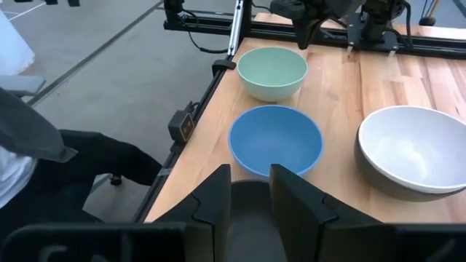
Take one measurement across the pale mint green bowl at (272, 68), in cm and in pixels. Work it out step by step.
Real size ≈ 14.4 cm
Opposite edges: (239, 74), (306, 74)
Apparent size = 306 - 239 = 67 px
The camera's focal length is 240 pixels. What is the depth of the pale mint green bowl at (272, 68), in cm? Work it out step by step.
Depth = focal length * real size / apparent size = 240 * 14.4 / 67 = 51.6 cm
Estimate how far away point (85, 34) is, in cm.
253.5
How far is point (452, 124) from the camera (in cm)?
34.5
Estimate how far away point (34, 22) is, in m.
2.77
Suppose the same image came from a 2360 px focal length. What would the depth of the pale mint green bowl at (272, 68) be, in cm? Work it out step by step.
Depth = focal length * real size / apparent size = 2360 * 14.4 / 67 = 507.2 cm
